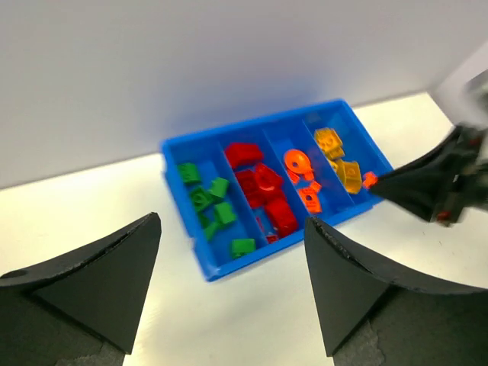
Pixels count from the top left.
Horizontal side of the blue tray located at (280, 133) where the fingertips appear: left
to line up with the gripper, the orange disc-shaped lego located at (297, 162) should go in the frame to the left.
